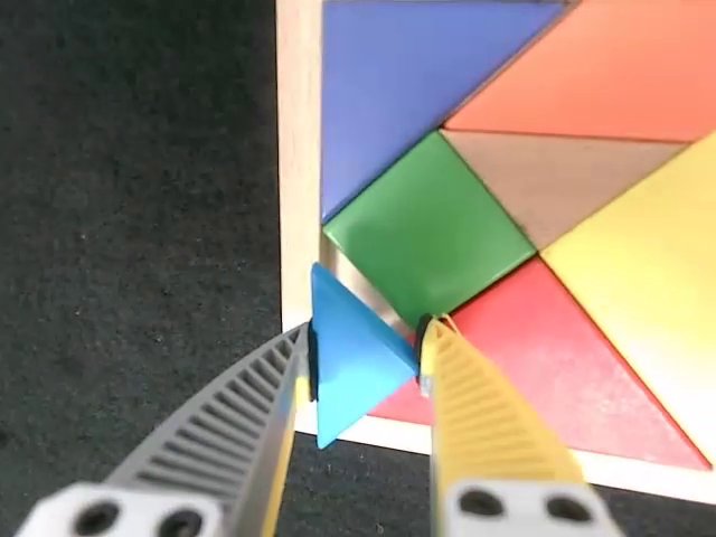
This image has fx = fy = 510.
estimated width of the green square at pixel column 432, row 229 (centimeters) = 3
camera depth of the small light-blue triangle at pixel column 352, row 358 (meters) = 0.11
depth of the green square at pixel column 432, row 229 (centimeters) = 12
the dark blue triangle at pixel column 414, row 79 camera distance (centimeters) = 11
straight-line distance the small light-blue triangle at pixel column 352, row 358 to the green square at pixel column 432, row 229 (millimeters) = 35
